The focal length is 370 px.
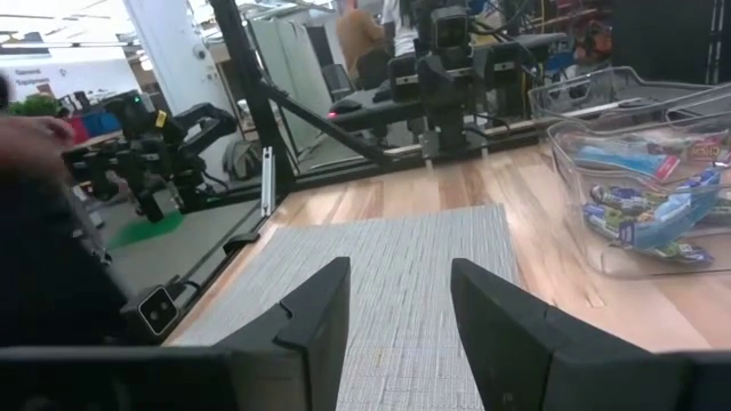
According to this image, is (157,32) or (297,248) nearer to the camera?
(297,248)

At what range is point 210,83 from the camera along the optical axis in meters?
3.94

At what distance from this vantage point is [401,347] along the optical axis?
32.1cm

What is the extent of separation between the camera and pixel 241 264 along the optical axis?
0.55 m

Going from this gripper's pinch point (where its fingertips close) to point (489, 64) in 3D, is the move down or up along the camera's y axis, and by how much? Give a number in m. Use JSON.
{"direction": "up", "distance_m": 0.218}

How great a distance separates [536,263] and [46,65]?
5.26 meters

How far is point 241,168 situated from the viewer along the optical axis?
4233 mm

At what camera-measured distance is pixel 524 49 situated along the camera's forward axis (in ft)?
1.86

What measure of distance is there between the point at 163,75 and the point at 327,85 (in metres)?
2.08

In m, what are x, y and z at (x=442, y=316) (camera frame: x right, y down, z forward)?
(0.071, 0.102, 0.343)

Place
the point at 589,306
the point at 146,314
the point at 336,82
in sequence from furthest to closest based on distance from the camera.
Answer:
the point at 336,82 → the point at 146,314 → the point at 589,306

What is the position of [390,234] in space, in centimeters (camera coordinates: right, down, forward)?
(3.3, 3.8, 51.9)

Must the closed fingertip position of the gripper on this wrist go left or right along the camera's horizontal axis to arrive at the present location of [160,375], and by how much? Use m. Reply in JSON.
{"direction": "left", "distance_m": 0.030}

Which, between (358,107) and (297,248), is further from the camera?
(358,107)

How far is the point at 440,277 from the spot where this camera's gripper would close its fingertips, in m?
0.30

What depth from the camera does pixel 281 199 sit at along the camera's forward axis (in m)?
0.77

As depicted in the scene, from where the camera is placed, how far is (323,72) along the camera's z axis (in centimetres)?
504.5

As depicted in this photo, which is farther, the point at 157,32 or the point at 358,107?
the point at 157,32

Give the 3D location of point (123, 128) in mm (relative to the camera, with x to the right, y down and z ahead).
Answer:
(-469, -152, 711)

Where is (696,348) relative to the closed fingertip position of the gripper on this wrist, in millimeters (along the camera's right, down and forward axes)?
(216, 79, 144)

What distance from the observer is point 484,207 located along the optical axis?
0.52 m

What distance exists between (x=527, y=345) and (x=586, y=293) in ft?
1.02

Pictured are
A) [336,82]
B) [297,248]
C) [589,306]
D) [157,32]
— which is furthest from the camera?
[336,82]

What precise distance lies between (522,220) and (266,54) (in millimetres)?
4352

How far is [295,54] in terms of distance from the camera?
4.61 m

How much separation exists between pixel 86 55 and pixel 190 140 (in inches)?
179.48

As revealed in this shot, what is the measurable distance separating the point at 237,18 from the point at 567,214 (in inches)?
25.13
